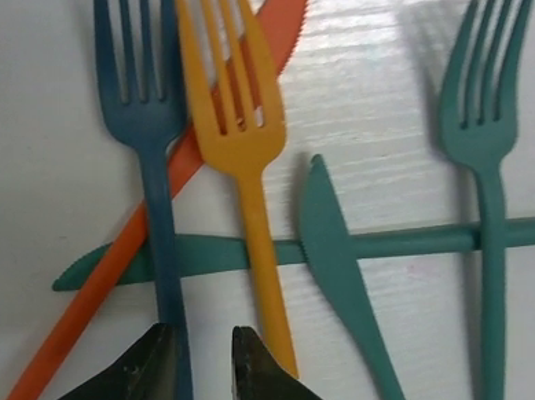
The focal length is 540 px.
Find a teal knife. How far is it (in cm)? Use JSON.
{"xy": [330, 252], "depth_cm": 15.9}
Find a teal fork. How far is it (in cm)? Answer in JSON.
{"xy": [480, 94], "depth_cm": 14.8}
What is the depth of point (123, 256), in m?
0.152
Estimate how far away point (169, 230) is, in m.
0.148
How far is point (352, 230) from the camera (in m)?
0.162
